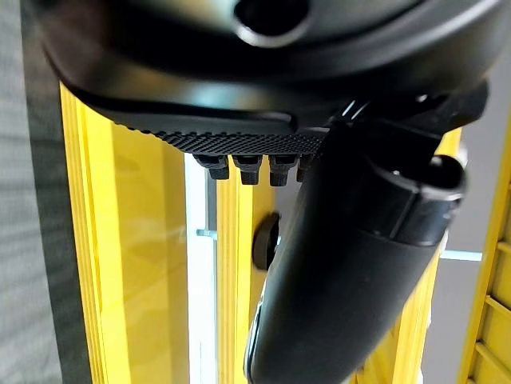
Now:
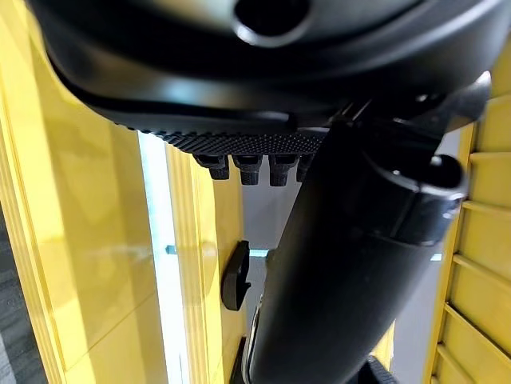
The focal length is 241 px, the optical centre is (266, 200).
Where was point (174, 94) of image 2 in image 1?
moved
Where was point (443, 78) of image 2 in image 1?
on the gripper
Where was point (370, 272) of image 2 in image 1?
on the gripper
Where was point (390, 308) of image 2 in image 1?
on the gripper
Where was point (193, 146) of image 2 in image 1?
on the gripper
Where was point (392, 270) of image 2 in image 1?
on the gripper
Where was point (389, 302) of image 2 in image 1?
on the gripper
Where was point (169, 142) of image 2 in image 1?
on the gripper
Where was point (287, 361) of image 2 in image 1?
on the gripper
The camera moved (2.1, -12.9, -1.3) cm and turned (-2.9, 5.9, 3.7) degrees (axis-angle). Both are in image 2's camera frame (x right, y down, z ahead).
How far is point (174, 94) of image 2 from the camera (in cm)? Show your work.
Match in image 1: it moved, so can't triangulate
Estimated depth ≈ 5.9 cm
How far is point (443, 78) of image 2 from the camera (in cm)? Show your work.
Match in image 1: it moves with the camera, so can't triangulate
Estimated depth ≈ 4.9 cm
